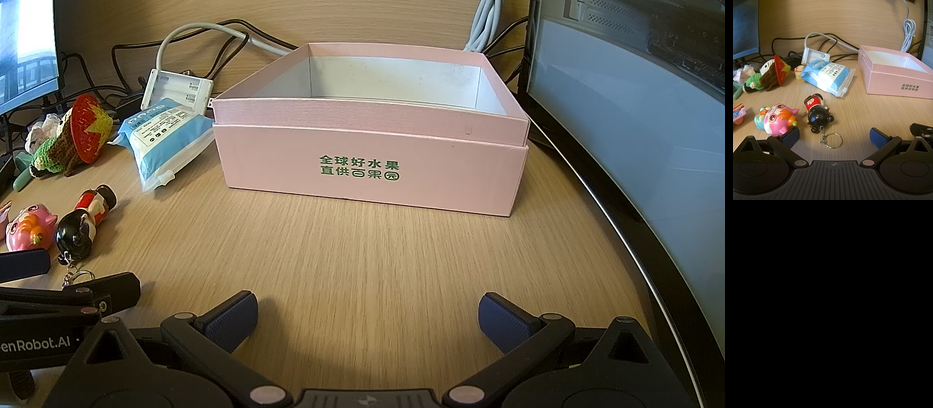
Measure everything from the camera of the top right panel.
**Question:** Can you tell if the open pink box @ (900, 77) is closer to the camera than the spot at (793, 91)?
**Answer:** Yes.

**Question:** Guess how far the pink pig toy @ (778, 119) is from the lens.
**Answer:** About 0.122 m.

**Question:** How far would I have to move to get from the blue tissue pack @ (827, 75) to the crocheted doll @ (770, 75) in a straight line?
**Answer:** About 0.120 m.

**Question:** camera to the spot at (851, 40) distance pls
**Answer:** About 0.363 m.

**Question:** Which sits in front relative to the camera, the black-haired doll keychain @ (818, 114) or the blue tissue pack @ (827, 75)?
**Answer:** The black-haired doll keychain.

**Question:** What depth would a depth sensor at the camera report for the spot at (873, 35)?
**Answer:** About 0.351 m.

